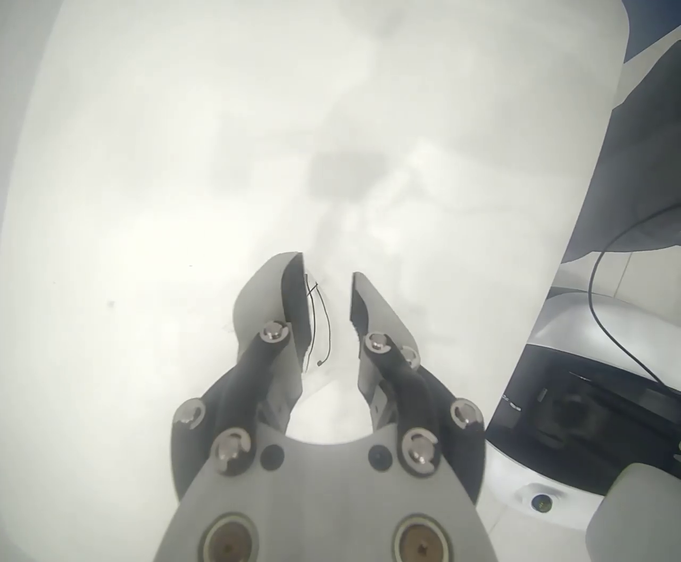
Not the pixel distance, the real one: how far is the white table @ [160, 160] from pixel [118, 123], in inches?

Around 2.2 inches, point to point.

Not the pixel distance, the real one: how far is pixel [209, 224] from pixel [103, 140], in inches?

Around 5.6 inches, point to point.

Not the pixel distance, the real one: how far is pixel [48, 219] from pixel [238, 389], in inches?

Around 14.4 inches, point to point.

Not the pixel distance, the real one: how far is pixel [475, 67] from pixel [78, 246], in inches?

Around 17.9 inches, point to point.

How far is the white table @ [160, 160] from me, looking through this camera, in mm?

I'd say 258 millimetres.

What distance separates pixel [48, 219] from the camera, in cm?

Pixel [48, 219] sits about 27.0 centimetres away.

